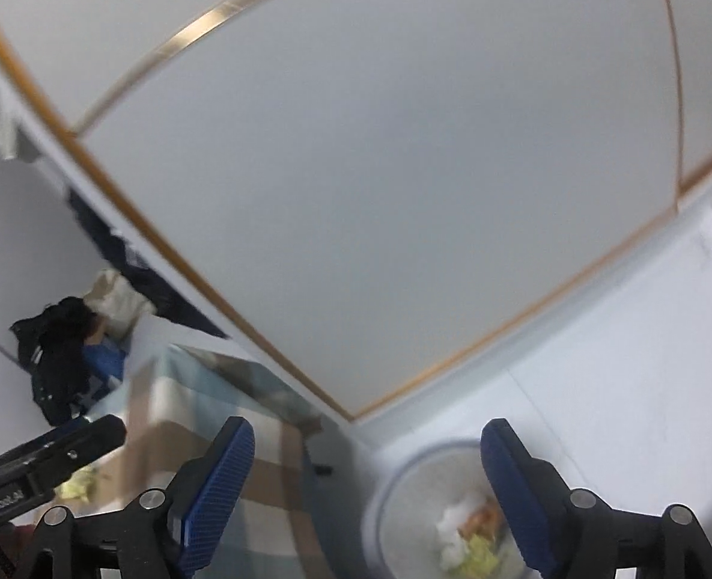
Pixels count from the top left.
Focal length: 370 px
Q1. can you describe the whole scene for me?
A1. the camera is tilted, and a large pale panel with thin tan edging fills most of the view above a white floor. a round bin with white, orange and yellowish crumpled bits sits near the bottom, with a brown, white and blue-grey checked cloth to its left. black gripper fingers with blue pads poke in from below, and there's a pile of dark and light items off to the left.

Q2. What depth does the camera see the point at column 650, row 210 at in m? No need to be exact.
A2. 0.51

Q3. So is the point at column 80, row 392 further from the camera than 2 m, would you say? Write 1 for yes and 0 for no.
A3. 0

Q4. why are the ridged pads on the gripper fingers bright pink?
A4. they're dark blue, not pink

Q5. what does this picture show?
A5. a tilted view past two black gripper fingers with blue pads, showing a big pale panel with wood-colored trim, a checked cloth and a round bin with some crumpled stuff in it.

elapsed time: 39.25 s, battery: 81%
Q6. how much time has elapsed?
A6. 39.25 s have elapsed.

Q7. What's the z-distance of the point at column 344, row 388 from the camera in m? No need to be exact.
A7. 0.54

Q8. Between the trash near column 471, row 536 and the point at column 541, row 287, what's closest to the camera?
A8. trash near column 471, row 536

